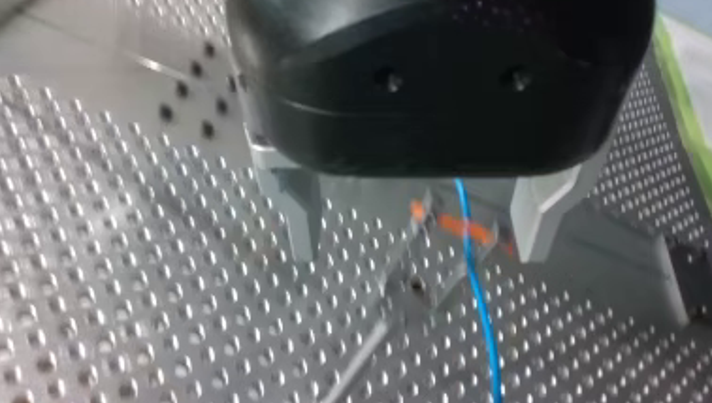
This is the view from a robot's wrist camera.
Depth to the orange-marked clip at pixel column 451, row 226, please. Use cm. Roughly 45.0 cm from the viewpoint.
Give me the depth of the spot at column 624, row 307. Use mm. The spot at column 624, row 307 sits about 460 mm away.
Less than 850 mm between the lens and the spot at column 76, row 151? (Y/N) Y
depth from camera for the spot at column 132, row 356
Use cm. The spot at column 132, row 356 sits about 30.0 cm away.
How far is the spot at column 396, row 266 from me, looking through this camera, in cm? That's 40.3 cm.
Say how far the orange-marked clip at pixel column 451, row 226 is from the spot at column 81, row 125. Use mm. That's roughly 273 mm.
